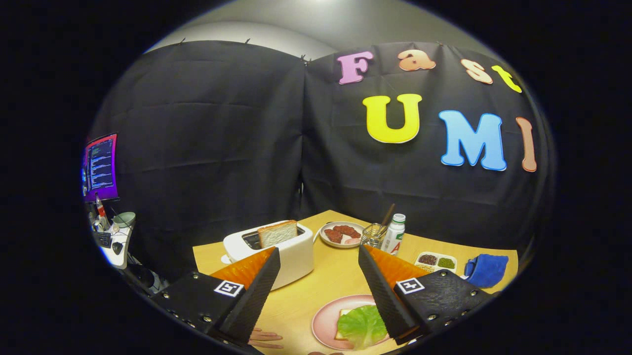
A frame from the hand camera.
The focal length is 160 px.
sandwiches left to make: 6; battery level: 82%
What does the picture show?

A two-jawed gripper reaches over a table with a toaster, plates of food and a bottle, in front of black curtains with colorful letters.

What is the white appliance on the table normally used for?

Toasting bread

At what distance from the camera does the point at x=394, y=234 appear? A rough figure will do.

about 16 inches

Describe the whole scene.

A wide fisheye view shows a light wooden table with a white toaster holding bread, a pink plate with lettuce, another plate of food, a bottle and a small divided tray. Black gripper jaws with orange inner surfaces and printed markers reach in from the bottom. Behind the table hang black curtains, with big colorful letters on the right, and a lit screen is visible at the far left.

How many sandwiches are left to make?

6 sandwiches

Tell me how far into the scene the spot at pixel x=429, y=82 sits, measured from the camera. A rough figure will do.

about 21 inches

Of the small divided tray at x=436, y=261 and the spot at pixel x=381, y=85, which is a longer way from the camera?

the spot at pixel x=381, y=85

